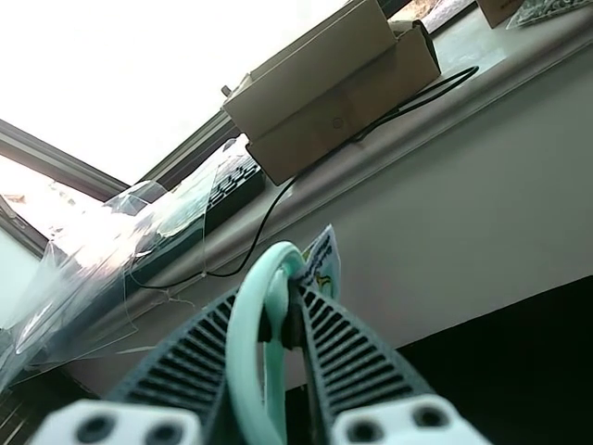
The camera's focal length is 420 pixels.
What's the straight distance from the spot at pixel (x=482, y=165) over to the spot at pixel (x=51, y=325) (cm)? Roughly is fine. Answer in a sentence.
The distance separating the spot at pixel (x=482, y=165) and the spot at pixel (x=51, y=325) is roughly 54 centimetres.
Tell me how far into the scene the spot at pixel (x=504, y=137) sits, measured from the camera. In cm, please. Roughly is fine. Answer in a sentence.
Seen from the camera, the spot at pixel (x=504, y=137) lies at a depth of 36 centimetres.
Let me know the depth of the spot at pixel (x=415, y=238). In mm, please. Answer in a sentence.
From the lens, the spot at pixel (x=415, y=238) is about 437 millimetres away.
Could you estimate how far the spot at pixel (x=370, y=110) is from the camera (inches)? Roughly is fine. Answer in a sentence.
The camera sees the spot at pixel (x=370, y=110) at a depth of 15 inches.
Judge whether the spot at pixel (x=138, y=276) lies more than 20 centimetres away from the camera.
Yes.
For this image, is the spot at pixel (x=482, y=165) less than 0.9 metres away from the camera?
Yes.
